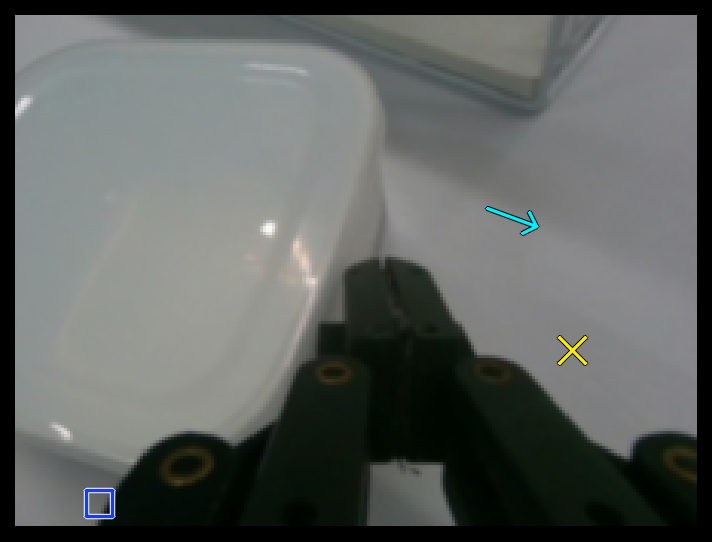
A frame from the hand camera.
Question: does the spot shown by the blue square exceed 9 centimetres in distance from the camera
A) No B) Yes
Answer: B

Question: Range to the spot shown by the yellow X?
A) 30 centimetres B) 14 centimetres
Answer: B

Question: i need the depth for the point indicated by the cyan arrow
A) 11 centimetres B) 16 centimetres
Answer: B

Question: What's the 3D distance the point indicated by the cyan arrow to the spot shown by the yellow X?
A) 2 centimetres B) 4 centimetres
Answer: B

